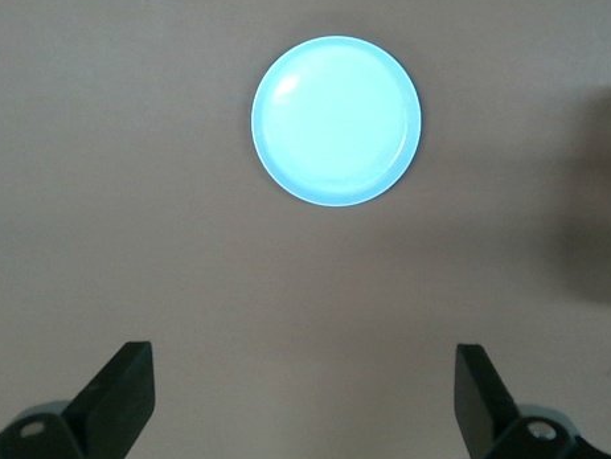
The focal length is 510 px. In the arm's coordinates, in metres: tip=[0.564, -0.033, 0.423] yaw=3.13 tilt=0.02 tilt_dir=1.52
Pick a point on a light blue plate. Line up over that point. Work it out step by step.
Light blue plate: at (336, 121)
Where the gripper would land: (327, 194)
Error right in the image ≈ 0.012 m
Error up in the image ≈ 0.083 m
Image right, in the arm's axes = (cos(yaw), sin(yaw)) = (cos(3.13), sin(3.13)) = (-1.000, 0.012)
Image up, in the arm's axes = (-sin(yaw), cos(yaw)) = (-0.012, -1.000)
Move = error right · image right + error up · image up = 0.012 · (-1.000, 0.012) + 0.083 · (-0.012, -1.000) = (-0.013, -0.083) m
New position = tip + move = (0.564, -0.033) + (-0.013, -0.083) = (0.551, -0.116) m
Length of the move = √((-0.013)² + (-0.083)²) = 0.084 m
Lined up before the move (within 0.02 m)? 0.084 ≥ 0.02, so no
